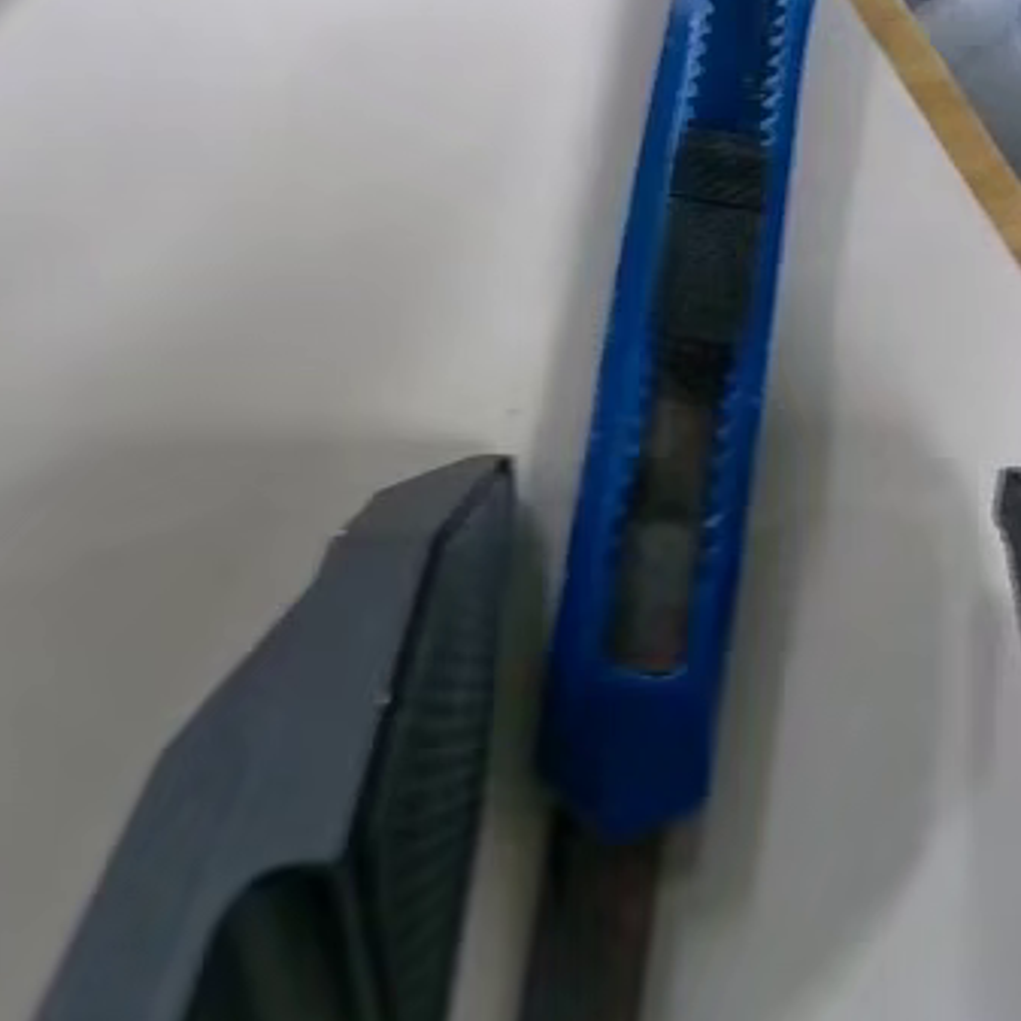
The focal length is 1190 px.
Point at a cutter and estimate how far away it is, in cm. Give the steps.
Position in the image: (695, 289)
Edge pixels: (590, 452), (749, 475)
Size in the image = sqrt((749 - 590)^2 + (475 - 452)^2) = 161 px
Real size: about 1.4 cm
Depth = focal length * real size / size in the image = 1190 * 1.4 / 161 = 10.3 cm
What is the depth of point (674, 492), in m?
0.100
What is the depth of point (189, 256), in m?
0.107
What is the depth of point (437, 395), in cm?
10.4
